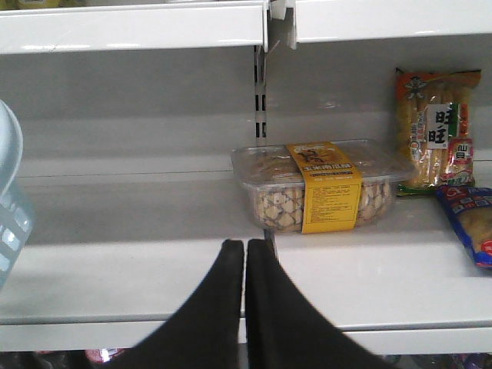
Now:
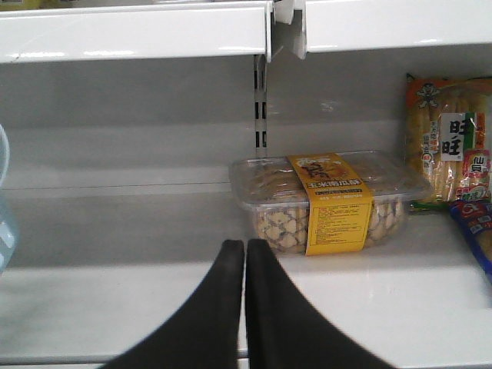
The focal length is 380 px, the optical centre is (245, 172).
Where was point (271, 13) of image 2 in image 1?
[268, 10]
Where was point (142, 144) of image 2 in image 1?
[150, 135]
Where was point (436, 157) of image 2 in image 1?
[423, 145]
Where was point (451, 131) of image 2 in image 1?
[437, 121]
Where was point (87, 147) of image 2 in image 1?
[98, 138]
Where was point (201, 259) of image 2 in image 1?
[207, 236]
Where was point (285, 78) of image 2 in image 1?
[283, 72]
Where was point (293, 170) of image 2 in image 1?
[290, 156]
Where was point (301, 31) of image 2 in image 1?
[293, 26]
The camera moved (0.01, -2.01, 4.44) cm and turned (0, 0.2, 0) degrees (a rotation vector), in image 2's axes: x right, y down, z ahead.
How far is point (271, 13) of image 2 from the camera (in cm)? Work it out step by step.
Match in image 1: (268, 10)
Lens distortion: small
Without the rotation = (268, 10) rotated by (0, -0.2, 0) degrees = (267, 10)
Disparity in x = 267 - 271 = -4 px, too small to triangulate
Depth by eye ~ 23.6 cm
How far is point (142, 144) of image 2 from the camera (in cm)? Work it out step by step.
Match in image 1: (150, 135)
Lens distortion: small
Without the rotation = (150, 135) rotated by (0, -0.2, 0) degrees = (149, 135)
Disparity in y = 135 - 144 = -9 px, too small to triangulate
Depth by eye ~ 64.3 cm
